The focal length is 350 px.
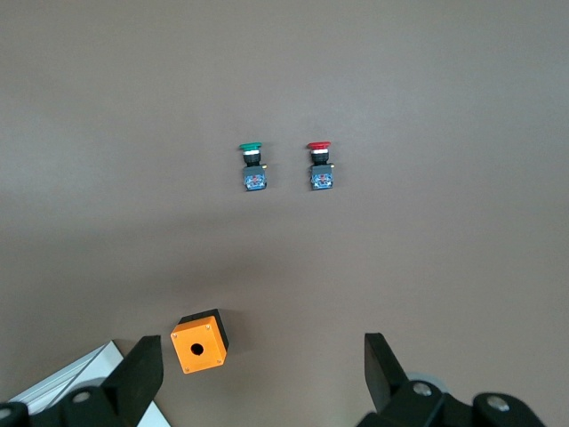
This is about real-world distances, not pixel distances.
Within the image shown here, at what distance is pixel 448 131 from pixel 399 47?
162 millimetres

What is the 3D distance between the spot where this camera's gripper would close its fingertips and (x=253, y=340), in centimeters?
52.3

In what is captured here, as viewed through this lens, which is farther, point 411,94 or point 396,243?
point 396,243

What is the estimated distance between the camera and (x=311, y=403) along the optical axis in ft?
2.21

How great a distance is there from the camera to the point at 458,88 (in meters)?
0.57

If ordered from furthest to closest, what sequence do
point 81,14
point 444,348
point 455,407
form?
point 444,348
point 81,14
point 455,407

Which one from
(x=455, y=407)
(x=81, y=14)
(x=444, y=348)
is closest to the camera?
(x=455, y=407)

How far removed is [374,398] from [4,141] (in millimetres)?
726

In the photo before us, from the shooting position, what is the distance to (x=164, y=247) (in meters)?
0.62

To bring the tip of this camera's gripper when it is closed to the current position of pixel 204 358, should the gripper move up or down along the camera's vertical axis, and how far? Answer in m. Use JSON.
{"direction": "down", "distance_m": 0.188}

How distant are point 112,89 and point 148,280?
1.119 ft

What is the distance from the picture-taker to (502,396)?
0.10m

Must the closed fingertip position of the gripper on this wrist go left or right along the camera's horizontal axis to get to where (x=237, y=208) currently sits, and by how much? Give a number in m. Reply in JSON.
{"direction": "left", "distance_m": 0.075}

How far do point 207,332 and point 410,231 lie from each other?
0.40 m

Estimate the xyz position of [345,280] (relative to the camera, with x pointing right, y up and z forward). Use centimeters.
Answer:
(10.8, -12.1, 63.2)

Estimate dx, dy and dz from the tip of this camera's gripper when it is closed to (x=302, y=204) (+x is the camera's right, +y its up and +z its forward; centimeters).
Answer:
(3.9, 7.9, 44.5)

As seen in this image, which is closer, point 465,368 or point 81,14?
point 81,14

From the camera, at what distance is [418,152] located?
23.31 inches

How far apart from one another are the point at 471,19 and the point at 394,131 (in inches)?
8.44

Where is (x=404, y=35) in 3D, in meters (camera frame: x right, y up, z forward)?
(0.194, 0.295, 0.560)

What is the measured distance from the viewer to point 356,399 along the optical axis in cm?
67.3

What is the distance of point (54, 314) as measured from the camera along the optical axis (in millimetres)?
645

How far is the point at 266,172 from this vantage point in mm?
599

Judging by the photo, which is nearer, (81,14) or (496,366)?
(81,14)

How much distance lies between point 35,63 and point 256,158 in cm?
40.5

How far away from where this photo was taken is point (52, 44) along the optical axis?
0.57m

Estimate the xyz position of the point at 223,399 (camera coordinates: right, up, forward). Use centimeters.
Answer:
(-12.4, -36.5, 67.4)
